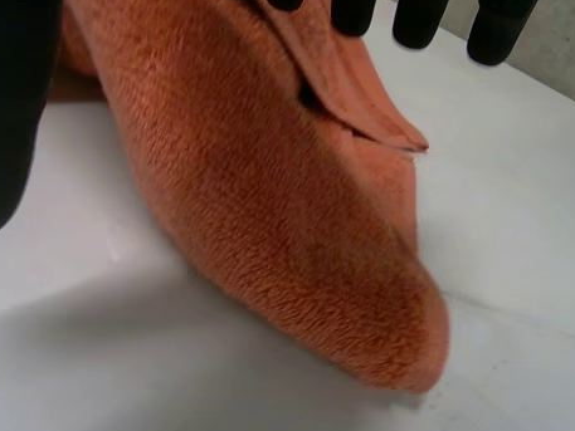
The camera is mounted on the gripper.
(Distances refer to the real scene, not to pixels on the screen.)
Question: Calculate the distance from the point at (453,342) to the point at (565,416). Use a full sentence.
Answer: The vector from the point at (453,342) to the point at (565,416) has a length of 4.4 cm.

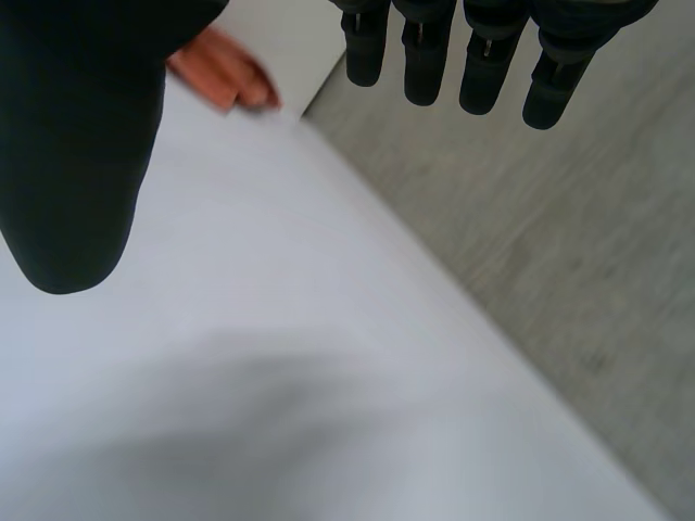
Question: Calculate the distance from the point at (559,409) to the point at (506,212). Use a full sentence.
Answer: The vector from the point at (559,409) to the point at (506,212) has a length of 29.9 cm.

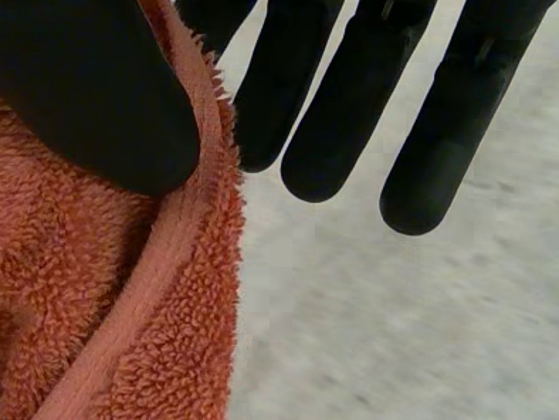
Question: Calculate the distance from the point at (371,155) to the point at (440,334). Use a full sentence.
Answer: The vector from the point at (371,155) to the point at (440,334) has a length of 21.2 cm.

